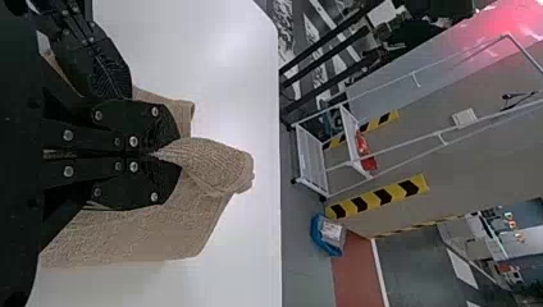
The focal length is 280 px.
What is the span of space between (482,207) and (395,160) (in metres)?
0.834

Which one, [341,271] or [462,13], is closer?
[462,13]

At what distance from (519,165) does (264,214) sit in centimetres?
193.4

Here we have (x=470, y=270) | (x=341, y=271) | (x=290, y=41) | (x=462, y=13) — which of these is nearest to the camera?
(x=462, y=13)

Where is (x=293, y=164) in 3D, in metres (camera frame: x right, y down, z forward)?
(0.148, 0.098, 2.260)

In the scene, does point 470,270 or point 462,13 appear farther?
point 470,270

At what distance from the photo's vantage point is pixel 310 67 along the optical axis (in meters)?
2.443

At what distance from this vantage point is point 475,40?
2.071 meters

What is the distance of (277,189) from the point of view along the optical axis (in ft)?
1.692

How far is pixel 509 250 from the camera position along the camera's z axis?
35.471ft

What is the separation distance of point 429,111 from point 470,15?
2.135ft

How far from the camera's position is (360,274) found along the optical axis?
2.410 metres

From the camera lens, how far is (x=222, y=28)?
60.8 centimetres

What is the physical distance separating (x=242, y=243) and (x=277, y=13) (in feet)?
11.677

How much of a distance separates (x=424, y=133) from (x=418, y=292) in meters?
2.328

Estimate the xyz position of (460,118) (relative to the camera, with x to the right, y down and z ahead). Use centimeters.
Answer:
(124.3, -22.9, 185.6)

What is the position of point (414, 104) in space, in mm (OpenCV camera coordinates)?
(1083, -376, 2163)

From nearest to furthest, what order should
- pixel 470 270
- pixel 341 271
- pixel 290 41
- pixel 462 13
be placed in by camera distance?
pixel 462 13, pixel 341 271, pixel 290 41, pixel 470 270

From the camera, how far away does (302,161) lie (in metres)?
2.200

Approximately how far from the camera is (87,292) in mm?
249

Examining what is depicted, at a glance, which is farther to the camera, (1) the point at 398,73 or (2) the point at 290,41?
(2) the point at 290,41

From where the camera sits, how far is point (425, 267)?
12.995 feet

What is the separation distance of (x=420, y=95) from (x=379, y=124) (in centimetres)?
37.4
